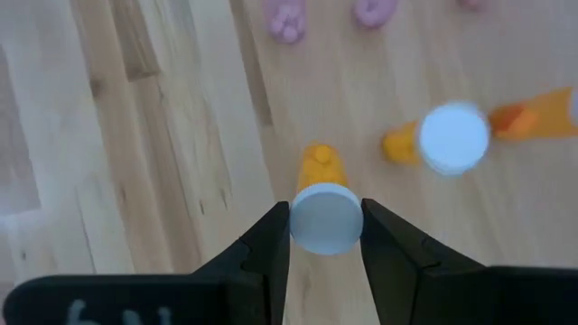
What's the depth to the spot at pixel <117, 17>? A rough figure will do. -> 32 cm.
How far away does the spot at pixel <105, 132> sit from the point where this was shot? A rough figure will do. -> 32 cm.
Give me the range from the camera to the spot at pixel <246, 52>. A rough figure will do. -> 32 cm.
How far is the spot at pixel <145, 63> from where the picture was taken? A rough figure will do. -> 32 cm.
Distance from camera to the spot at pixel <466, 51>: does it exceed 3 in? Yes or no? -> Yes.
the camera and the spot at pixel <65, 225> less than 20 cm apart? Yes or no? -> No.
